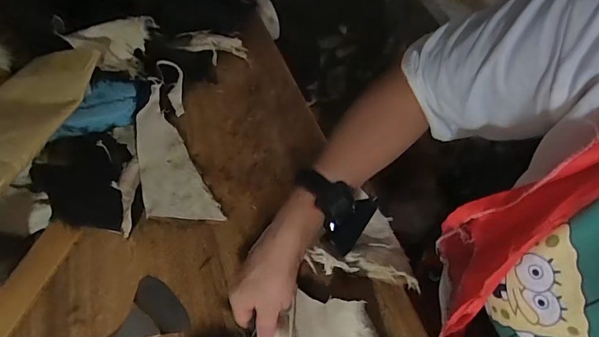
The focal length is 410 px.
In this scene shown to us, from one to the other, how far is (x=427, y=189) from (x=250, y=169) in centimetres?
115.2

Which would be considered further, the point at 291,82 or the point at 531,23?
the point at 291,82

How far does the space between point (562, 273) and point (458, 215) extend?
0.302 feet

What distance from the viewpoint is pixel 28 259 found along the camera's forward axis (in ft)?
1.674

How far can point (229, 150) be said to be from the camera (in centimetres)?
60.6

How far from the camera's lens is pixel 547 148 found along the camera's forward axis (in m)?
0.294

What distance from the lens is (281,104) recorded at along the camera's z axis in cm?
65.3

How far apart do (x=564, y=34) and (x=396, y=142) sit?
19.0 cm

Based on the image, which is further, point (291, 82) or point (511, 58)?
point (291, 82)

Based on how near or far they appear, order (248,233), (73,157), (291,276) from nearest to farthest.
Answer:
(291,276), (248,233), (73,157)

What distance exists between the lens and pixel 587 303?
0.785 ft

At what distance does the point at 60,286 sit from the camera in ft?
1.671

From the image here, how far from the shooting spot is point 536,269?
0.264 meters

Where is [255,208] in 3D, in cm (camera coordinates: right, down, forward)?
(-5.9, 5.4, 54.4)

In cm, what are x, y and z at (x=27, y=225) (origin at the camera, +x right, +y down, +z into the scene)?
(-37.5, 7.8, 55.3)

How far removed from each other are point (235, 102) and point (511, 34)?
1.430ft

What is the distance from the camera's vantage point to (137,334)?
46.6 centimetres

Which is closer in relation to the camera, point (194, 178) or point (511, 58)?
point (511, 58)

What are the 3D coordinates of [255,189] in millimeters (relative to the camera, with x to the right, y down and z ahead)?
(-61, 29, 565)

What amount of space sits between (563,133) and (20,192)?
2.109ft

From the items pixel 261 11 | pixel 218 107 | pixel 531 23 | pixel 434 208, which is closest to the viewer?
pixel 531 23

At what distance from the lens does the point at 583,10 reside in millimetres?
249

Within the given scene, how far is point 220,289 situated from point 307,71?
141.3cm
